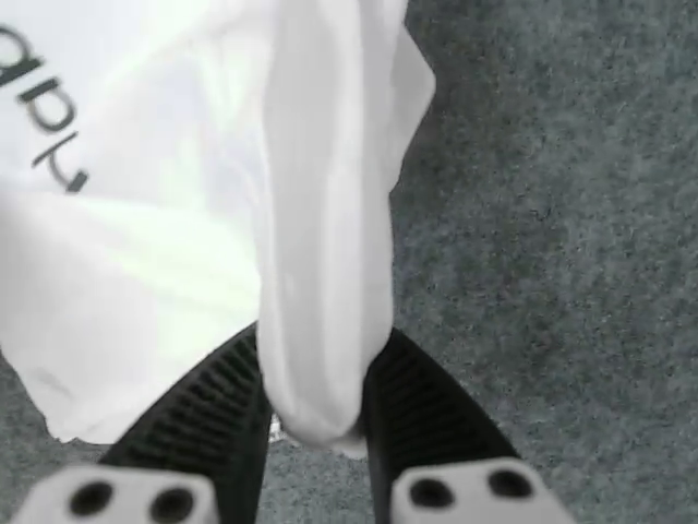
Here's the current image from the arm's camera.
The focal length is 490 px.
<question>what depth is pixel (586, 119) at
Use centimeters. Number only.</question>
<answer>16.2</answer>
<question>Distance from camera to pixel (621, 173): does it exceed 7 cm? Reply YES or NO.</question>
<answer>YES</answer>
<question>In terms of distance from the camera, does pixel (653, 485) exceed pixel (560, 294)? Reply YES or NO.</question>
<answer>YES</answer>
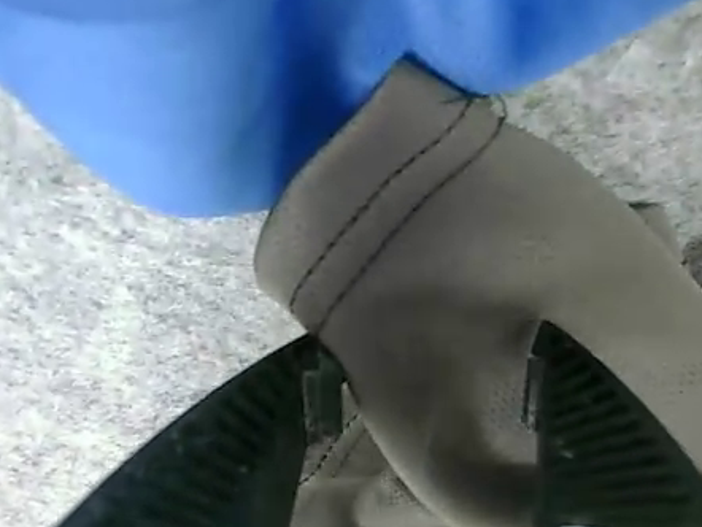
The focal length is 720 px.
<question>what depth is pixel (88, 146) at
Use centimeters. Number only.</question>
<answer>9.3</answer>
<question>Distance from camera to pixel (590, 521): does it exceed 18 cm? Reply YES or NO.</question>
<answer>NO</answer>
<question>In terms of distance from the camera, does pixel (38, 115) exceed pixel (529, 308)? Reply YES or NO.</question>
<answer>NO</answer>
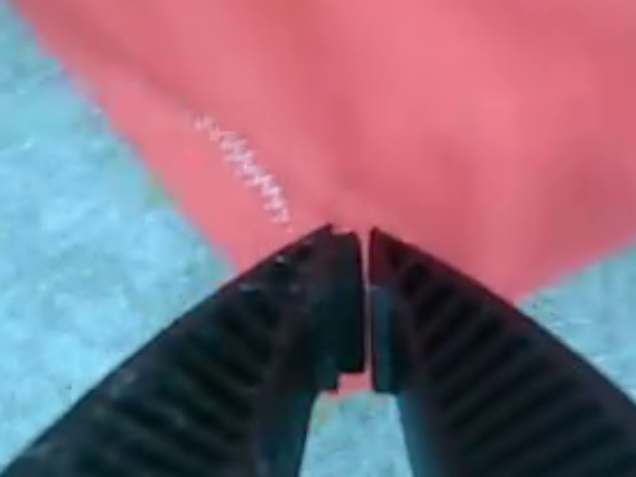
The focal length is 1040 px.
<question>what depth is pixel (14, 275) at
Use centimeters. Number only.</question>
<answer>18.9</answer>
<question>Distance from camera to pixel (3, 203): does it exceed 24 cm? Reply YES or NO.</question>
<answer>NO</answer>
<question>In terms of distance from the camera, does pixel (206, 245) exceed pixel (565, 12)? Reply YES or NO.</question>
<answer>YES</answer>
